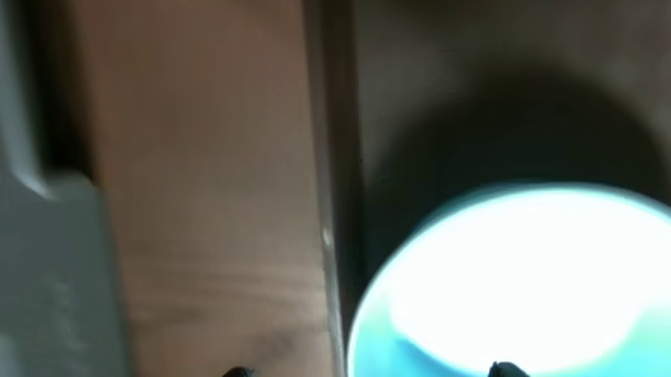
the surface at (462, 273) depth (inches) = 7.4
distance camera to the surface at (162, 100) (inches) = 7.6
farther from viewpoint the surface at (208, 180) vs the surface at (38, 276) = surface at (208, 180)
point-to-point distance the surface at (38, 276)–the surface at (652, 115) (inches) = 8.7
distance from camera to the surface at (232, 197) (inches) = 7.8
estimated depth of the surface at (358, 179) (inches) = 7.4
